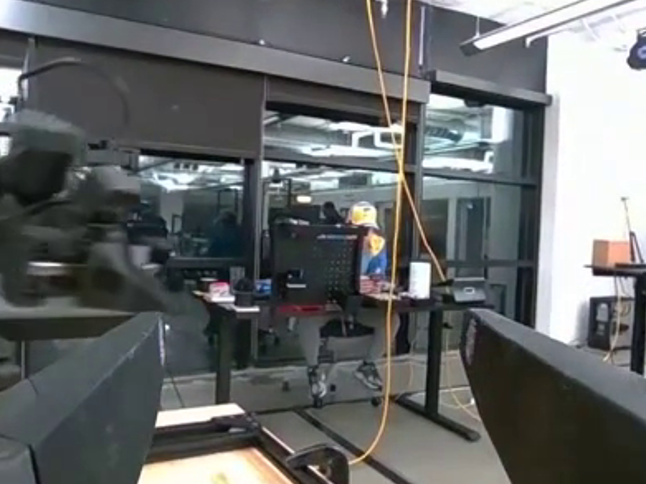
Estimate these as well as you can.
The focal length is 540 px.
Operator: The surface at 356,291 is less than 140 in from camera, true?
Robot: Yes
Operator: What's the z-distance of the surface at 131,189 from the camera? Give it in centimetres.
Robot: Roughly 49 cm.
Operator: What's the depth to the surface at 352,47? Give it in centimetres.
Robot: 385 cm, roughly.
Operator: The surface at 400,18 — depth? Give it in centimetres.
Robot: The depth is 406 cm.
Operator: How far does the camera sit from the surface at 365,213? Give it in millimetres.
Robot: Looks like 2970 mm.
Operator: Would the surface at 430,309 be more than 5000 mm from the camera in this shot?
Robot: No
